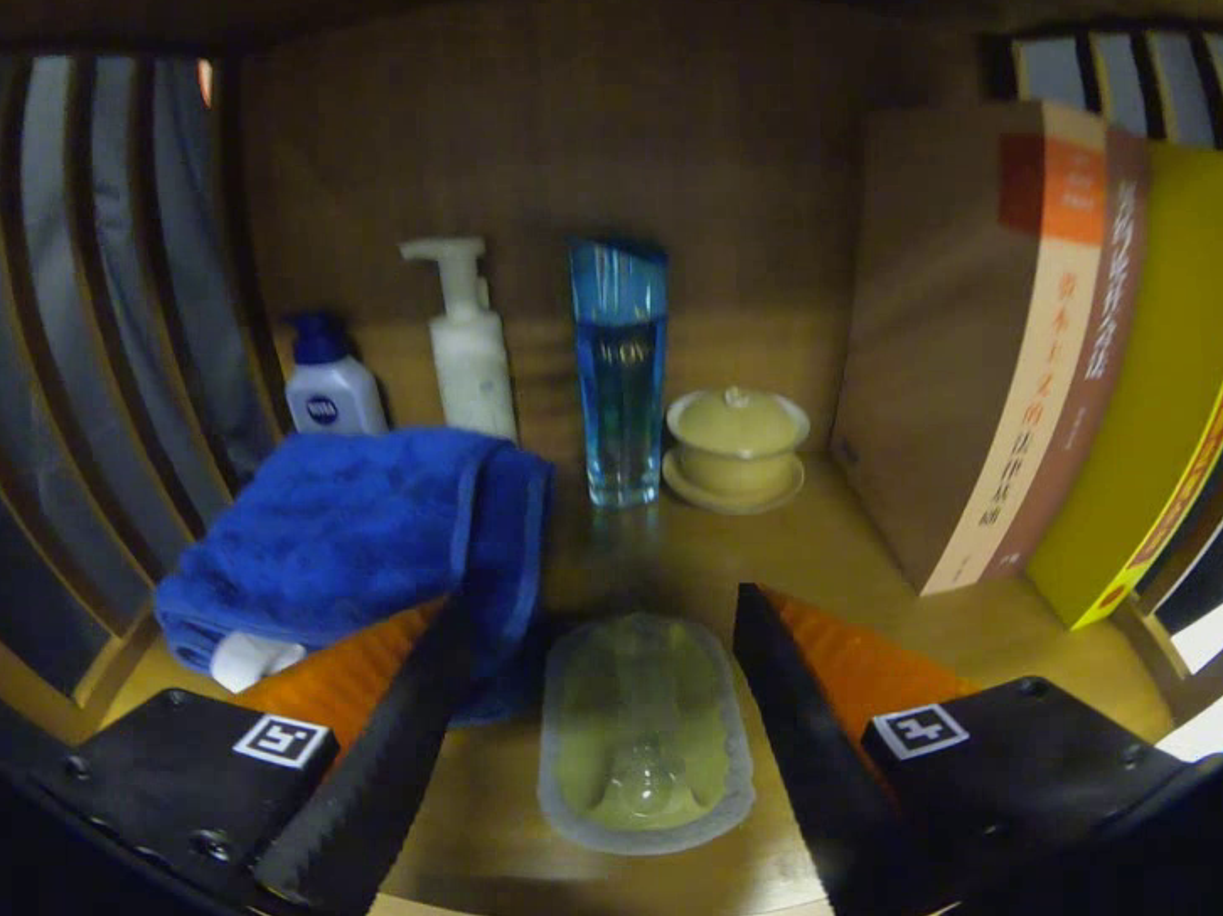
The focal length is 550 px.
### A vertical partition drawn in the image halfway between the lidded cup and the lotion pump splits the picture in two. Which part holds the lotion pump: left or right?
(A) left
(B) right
A

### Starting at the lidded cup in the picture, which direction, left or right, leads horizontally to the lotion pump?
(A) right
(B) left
B

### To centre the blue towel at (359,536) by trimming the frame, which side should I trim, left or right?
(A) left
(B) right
B

